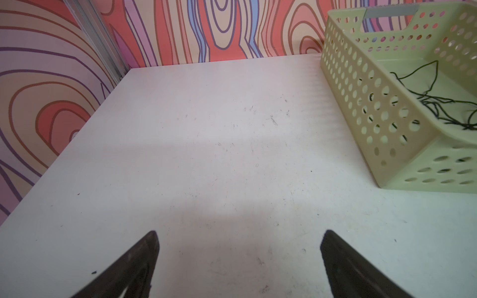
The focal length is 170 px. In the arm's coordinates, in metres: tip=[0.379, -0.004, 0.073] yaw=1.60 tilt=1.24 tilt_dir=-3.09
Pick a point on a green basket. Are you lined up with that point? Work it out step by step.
Green basket: at (419, 152)
Where the gripper would land if it went straight down: (242, 267)
Gap right in the picture ~ 0.133 m
Gap up in the picture ~ 0.051 m
Picture right, in the arm's axes = (cos(yaw), sin(yaw)) = (cos(1.60), sin(1.60)) = (-0.029, 1.000)
Picture up, in the arm's axes = (-sin(yaw), cos(yaw)) = (-1.000, -0.029)
Move = gap right * picture right + gap up * picture up = 0.133 * (-0.029, 1.000) + 0.051 * (-1.000, -0.029) = (-0.055, 0.132) m
Goal = tip + move = (0.379, -0.004) + (-0.055, 0.132) = (0.324, 0.128) m
Length of the move = sqrt((-0.055)**2 + 0.132**2) = 0.143 m
Lined up (within 0.02 m)? 0.143 >= 0.02, so no
